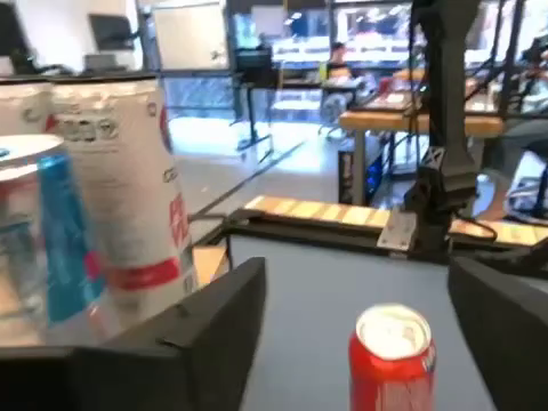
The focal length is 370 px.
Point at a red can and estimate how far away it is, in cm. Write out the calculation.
Position in the image: (392, 352)
Edges: (349, 357), (435, 357)
Size in pixels = 435 - 349 = 86 px
Physical size ~ 6.1 cm
Distance = focal length * physical size / size in pixels = 370 * 6.1 / 86 = 26.2 cm
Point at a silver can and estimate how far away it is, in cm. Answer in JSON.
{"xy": [1, 104], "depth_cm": 19.2}
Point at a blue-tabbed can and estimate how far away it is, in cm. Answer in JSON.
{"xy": [26, 180], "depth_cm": 13.1}
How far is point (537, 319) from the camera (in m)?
0.068
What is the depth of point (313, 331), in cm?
47.1
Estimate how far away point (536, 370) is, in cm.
6.9
